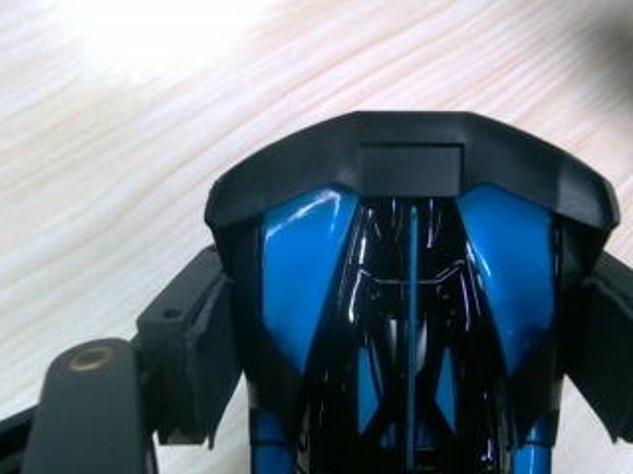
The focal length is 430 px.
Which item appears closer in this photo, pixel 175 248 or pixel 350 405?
pixel 350 405

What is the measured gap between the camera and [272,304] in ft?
0.257

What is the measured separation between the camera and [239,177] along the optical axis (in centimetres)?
7.6

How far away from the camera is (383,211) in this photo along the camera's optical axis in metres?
0.074

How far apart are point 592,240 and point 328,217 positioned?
0.047 metres

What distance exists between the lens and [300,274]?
0.253ft

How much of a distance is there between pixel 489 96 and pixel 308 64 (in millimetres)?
95

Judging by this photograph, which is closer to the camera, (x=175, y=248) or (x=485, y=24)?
(x=175, y=248)

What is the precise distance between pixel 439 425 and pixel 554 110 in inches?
8.07

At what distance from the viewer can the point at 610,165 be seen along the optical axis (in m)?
0.207

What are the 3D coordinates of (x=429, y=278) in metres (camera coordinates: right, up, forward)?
(0.019, -0.007, 0.072)

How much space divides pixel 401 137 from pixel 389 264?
0.022 metres

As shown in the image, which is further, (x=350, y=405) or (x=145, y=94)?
(x=145, y=94)

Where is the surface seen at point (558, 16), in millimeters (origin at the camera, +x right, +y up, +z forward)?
(144, 132, 243)

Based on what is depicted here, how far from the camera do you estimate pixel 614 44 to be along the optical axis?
239mm

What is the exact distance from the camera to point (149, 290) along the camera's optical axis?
0.172 metres

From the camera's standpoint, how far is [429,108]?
0.697 ft
